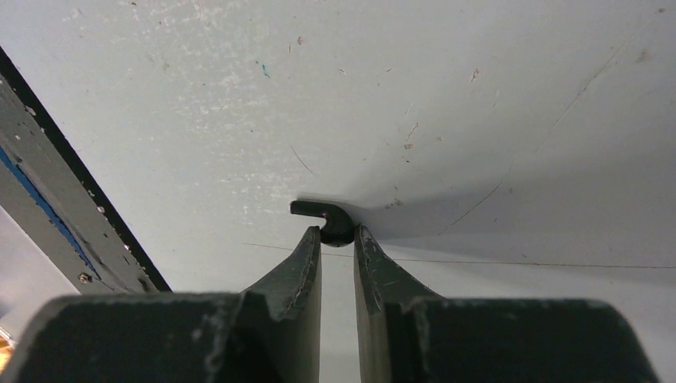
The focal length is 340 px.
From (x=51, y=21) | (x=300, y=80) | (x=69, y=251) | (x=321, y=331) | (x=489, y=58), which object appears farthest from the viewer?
(x=69, y=251)

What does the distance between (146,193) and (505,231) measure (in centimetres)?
18.5

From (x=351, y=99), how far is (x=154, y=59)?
0.277 ft

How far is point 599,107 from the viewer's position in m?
0.092

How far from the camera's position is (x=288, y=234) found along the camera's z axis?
0.169 m

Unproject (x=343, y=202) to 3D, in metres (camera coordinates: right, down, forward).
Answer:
(0.001, 0.004, 0.144)

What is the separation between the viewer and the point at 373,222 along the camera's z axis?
0.144 metres

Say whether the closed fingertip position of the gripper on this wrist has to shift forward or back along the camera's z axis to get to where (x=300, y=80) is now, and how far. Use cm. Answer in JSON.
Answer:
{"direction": "back", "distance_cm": 3.1}

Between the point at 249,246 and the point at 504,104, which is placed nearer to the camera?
the point at 504,104

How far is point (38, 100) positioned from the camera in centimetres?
18.1

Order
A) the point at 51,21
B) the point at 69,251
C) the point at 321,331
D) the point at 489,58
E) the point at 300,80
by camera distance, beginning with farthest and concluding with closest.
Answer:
the point at 69,251, the point at 321,331, the point at 51,21, the point at 300,80, the point at 489,58

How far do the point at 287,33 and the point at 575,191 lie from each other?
0.344 feet

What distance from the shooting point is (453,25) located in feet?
0.306

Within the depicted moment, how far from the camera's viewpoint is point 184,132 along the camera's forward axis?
154 mm

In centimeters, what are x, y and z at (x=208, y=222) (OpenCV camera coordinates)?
(-7.3, 1.6, 18.8)

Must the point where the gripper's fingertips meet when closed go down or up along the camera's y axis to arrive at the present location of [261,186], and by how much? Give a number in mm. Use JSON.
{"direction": "up", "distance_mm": 20}

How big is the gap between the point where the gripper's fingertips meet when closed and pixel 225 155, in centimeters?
6.2

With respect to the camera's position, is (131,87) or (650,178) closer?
(650,178)

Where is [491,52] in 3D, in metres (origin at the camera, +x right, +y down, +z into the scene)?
(0.041, -0.039, 0.094)

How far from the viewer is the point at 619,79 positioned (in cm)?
8.7

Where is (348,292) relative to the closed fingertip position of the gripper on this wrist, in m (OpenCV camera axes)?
(0.005, 0.034, 0.029)

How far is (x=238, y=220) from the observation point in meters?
0.177

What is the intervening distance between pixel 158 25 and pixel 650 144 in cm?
16.4

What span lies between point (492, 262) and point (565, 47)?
8.0cm

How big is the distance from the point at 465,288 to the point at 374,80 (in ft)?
0.313

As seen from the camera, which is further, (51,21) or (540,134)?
(51,21)

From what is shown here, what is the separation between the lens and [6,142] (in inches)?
8.32
